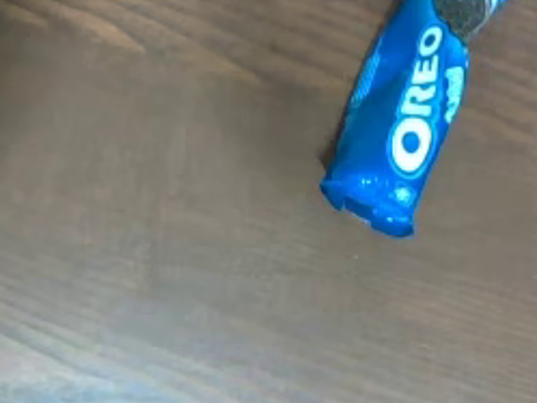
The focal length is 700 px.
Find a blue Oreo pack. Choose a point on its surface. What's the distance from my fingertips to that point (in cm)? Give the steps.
Where the fingertips would meet: at (218, 364), depth ≈ 9.5 cm
Blue Oreo pack: at (408, 91), depth ≈ 38.6 cm
Ahead = object depth - fingertip depth = 38.6 - 9.5 = 29.1 cm
Right of the fingertips ≈ 10.2 cm
Down from the fingertips ≈ -4.7 cm
Distance = sqrt(ahead^2 + right^2 + down^2) = sqrt(29.1^2 + 10.2^2 + (-4.7)^2) = 31.2 cm
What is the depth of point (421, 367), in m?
0.38
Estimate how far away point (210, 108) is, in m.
0.41
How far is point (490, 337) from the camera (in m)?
0.38
